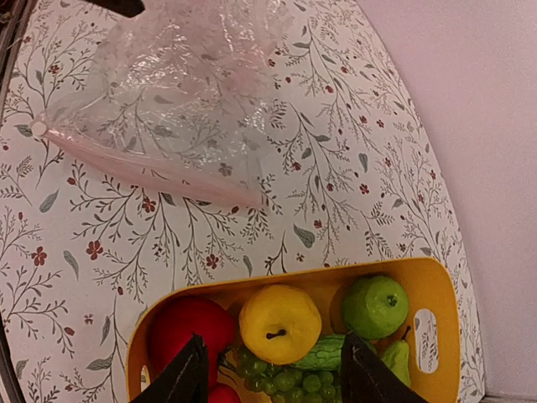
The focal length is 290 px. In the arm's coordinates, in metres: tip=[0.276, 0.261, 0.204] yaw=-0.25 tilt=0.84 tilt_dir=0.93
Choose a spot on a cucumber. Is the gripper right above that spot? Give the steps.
Cucumber: pixel (324, 353)
Going straight down, the gripper lands at: (209, 316)
Gap right in the image ~ 0.118 m
Gap up in the image ~ -0.047 m
Image right, in the arm's axes = (cos(yaw), sin(yaw)) = (cos(-0.25), sin(-0.25)) = (0.969, -0.247)
Image up, in the arm's axes = (-sin(yaw), cos(yaw)) = (0.247, 0.969)
Move = gap right * image right + gap up * image up = 0.118 * (0.969, -0.247) + (-0.047) * (0.247, 0.969) = (0.103, -0.075) m
New position = tip + move = (0.276, 0.261) + (0.103, -0.075) = (0.379, 0.186) m
Length of the move = sqrt(0.103**2 + (-0.075)**2) = 0.127 m
Lined up (within 0.02 m)? 0.127 >= 0.02, so no
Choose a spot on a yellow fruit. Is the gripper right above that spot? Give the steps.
Yellow fruit: pixel (279, 321)
Going straight down, the gripper lands at: (209, 316)
Gap right in the image ~ 0.057 m
Gap up in the image ~ -0.005 m
Image right, in the arm's axes = (cos(yaw), sin(yaw)) = (cos(-0.25), sin(-0.25)) = (0.969, -0.247)
Image up, in the arm's axes = (-sin(yaw), cos(yaw)) = (0.247, 0.969)
Move = gap right * image right + gap up * image up = 0.057 * (0.969, -0.247) + (-0.005) * (0.247, 0.969) = (0.054, -0.019) m
New position = tip + move = (0.276, 0.261) + (0.054, -0.019) = (0.330, 0.242) m
Length of the move = sqrt(0.054**2 + (-0.019)**2) = 0.057 m
Lined up (within 0.02 m)? 0.057 >= 0.02, so no
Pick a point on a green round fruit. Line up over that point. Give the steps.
Green round fruit: pixel (375, 306)
Going straight down, the gripper lands at: (209, 316)
Gap right in the image ~ 0.168 m
Gap up in the image ~ -0.003 m
Image right, in the arm's axes = (cos(yaw), sin(yaw)) = (cos(-0.25), sin(-0.25)) = (0.969, -0.247)
Image up, in the arm's axes = (-sin(yaw), cos(yaw)) = (0.247, 0.969)
Move = gap right * image right + gap up * image up = 0.168 * (0.969, -0.247) + (-0.003) * (0.247, 0.969) = (0.162, -0.044) m
New position = tip + move = (0.276, 0.261) + (0.162, -0.044) = (0.438, 0.217) m
Length of the move = sqrt(0.162**2 + (-0.044)**2) = 0.168 m
Lined up before moving (within 0.02 m)? 0.168 >= 0.02, so no
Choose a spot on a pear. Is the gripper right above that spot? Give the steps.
Pear: pixel (396, 357)
Going straight down, the gripper lands at: (209, 316)
Gap right in the image ~ 0.208 m
Gap up in the image ~ -0.069 m
Image right, in the arm's axes = (cos(yaw), sin(yaw)) = (cos(-0.25), sin(-0.25)) = (0.969, -0.247)
Image up, in the arm's axes = (-sin(yaw), cos(yaw)) = (0.247, 0.969)
Move = gap right * image right + gap up * image up = 0.208 * (0.969, -0.247) + (-0.069) * (0.247, 0.969) = (0.185, -0.118) m
New position = tip + move = (0.276, 0.261) + (0.185, -0.118) = (0.461, 0.143) m
Length of the move = sqrt(0.185**2 + (-0.118)**2) = 0.219 m
Lined up (within 0.02 m)? 0.219 >= 0.02, so no
